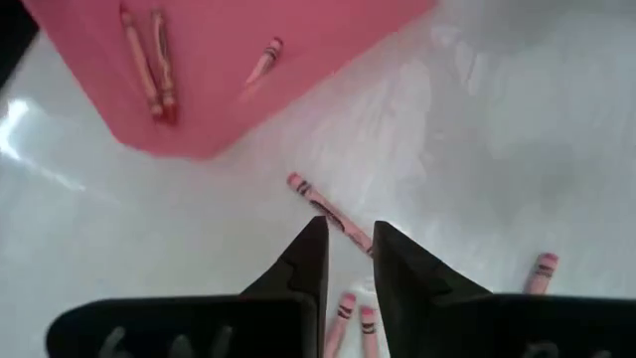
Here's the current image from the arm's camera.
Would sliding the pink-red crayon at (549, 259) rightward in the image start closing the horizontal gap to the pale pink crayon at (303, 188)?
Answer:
no
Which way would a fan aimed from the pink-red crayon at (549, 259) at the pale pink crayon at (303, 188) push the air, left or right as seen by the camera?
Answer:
left
